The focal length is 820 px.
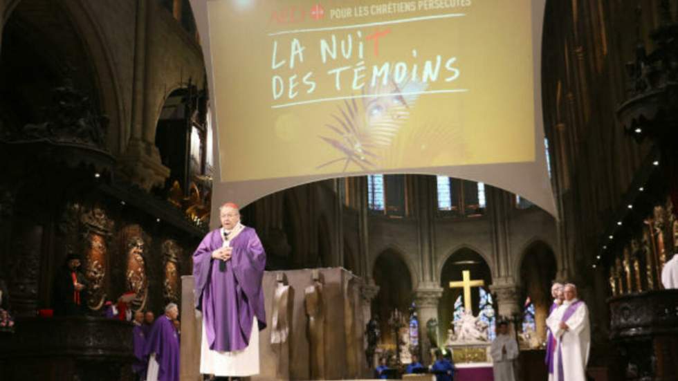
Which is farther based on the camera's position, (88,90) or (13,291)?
(88,90)

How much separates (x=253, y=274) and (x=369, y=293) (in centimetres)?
2503

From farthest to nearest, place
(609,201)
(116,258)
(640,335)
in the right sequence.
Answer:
(609,201) > (116,258) > (640,335)

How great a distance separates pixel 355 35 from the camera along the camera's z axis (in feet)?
30.2

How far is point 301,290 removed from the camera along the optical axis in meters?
8.23

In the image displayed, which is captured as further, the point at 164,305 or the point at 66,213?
the point at 164,305

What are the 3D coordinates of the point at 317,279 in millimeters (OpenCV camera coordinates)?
(-211, 894, 8234)

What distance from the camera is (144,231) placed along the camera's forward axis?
1572 centimetres

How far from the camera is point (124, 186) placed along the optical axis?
1411 centimetres

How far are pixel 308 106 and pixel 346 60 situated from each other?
0.67 m

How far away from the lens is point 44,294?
483 inches

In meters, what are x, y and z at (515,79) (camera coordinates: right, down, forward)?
(1.89, -1.19, 8.80)

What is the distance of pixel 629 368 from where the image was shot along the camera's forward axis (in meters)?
8.44

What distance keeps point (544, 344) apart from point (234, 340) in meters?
28.4

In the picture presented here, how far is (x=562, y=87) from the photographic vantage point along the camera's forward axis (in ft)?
99.6

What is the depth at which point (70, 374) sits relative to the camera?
895 centimetres

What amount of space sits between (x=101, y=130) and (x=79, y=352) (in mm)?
3393

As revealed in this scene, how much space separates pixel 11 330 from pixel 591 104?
51.2ft

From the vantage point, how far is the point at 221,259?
6996 mm

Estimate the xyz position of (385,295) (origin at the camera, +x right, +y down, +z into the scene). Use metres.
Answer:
(2.13, 4.88, 38.12)

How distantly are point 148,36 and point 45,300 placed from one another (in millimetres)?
7067

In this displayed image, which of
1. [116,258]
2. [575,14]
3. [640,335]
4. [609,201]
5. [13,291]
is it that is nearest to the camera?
[640,335]

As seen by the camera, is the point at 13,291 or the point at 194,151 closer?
the point at 13,291
